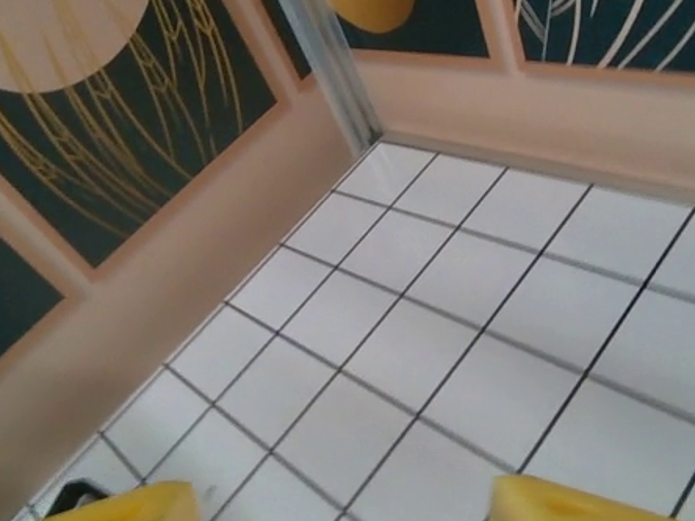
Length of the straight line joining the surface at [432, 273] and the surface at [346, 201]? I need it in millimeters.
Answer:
187 millimeters
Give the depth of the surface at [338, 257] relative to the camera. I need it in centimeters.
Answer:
70.9 centimeters
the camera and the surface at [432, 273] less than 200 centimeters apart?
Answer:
yes
